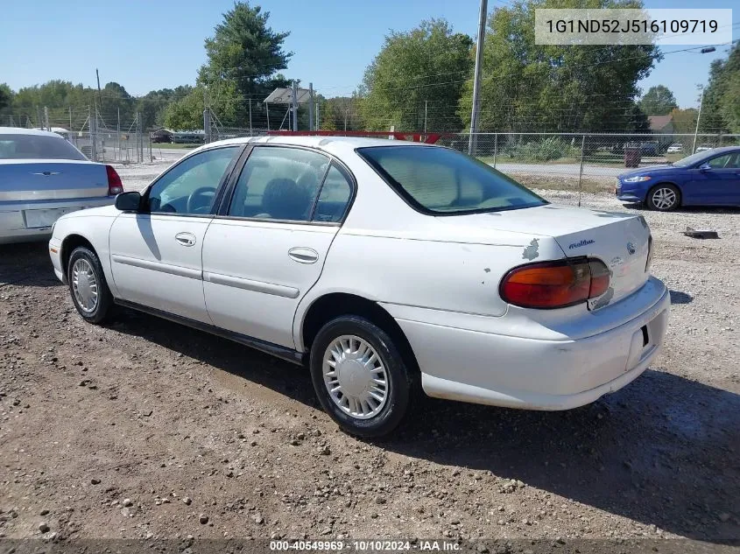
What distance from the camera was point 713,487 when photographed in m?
2.84

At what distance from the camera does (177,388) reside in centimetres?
393

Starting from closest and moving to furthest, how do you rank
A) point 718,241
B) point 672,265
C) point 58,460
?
point 58,460, point 672,265, point 718,241

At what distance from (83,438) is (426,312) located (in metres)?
1.98

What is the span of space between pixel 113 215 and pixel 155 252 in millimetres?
738

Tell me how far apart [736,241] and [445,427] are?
25.3 feet

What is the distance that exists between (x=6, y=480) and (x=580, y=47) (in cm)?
4363

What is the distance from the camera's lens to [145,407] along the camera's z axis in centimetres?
364

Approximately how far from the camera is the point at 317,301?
3.28m

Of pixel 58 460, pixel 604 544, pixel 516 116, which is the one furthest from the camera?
pixel 516 116

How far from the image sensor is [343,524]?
102 inches

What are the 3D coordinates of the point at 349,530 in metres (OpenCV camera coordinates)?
(-0.08, 1.07, 2.54)

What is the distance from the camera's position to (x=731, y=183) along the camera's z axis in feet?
40.0

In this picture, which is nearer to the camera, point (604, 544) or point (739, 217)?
point (604, 544)

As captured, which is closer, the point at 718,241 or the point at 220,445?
the point at 220,445

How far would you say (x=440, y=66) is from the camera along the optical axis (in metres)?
50.4

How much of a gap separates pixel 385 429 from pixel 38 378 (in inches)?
96.0

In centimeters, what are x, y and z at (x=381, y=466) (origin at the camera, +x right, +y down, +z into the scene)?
(6, 95, 305)

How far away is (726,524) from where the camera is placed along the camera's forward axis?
2574mm

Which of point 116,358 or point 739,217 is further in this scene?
point 739,217

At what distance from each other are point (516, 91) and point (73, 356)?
4141 cm

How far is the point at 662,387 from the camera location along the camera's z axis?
3924mm

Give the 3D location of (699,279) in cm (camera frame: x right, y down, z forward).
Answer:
(360, 3, 660)
